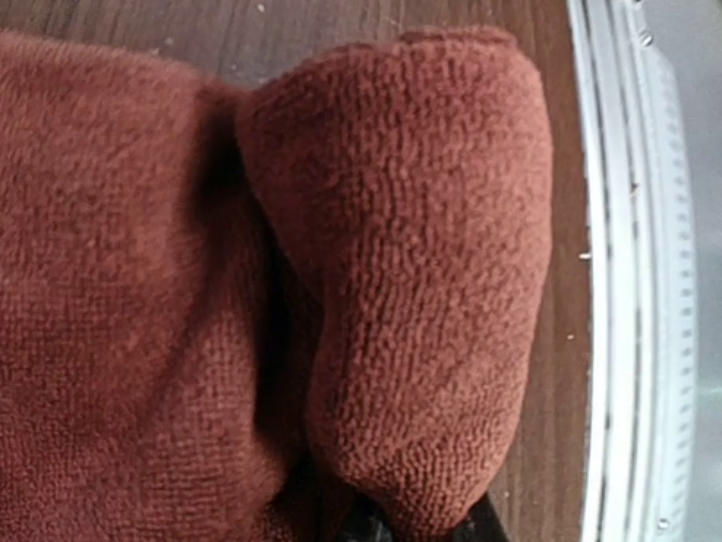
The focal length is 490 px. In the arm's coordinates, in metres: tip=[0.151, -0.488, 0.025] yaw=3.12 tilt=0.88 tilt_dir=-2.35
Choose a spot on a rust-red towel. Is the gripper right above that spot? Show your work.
Rust-red towel: at (403, 284)
Where the gripper would land: (361, 469)
Offset right in the picture ≈ -0.023 m (measured parallel to the ground, though from here the point appears right of the landing spot)
Offset up in the picture ≈ 0.042 m
Picture right, in the arm's axes = (cos(yaw), sin(yaw)) = (cos(3.12), sin(3.12)) = (-1.000, 0.022)
Picture up, in the arm's axes = (-sin(yaw), cos(yaw)) = (-0.022, -1.000)
Move = offset right × picture right + offset up × picture up = -0.023 × (-1.000, 0.022) + 0.042 × (-0.022, -1.000) = (0.022, -0.043) m
Target = tip + move = (0.151, -0.488) + (0.022, -0.043) = (0.173, -0.531) m
Distance to move = √(0.022² + (-0.043)²) = 0.048 m
Lined up (within 0.02 m)? 0.048 ≥ 0.02, so no
